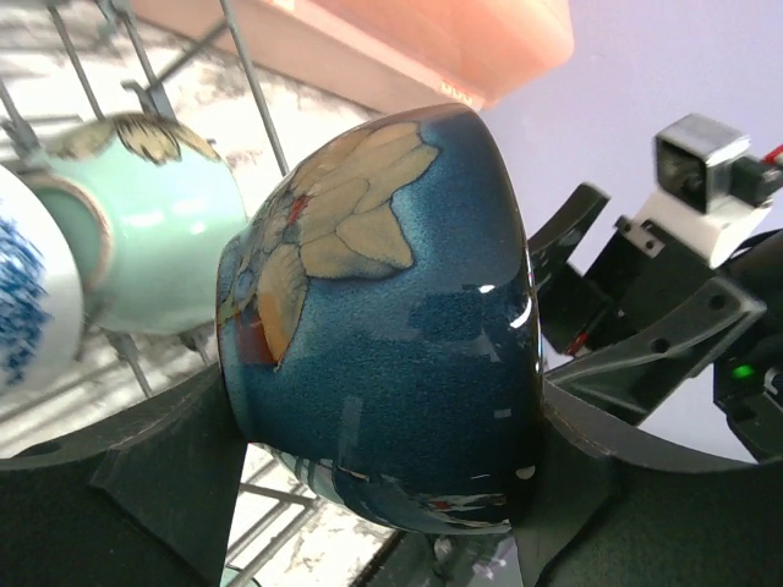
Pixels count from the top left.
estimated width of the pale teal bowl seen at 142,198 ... 3.2 inches
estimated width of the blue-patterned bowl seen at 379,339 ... 2.9 inches
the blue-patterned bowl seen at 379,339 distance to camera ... 3.7 inches
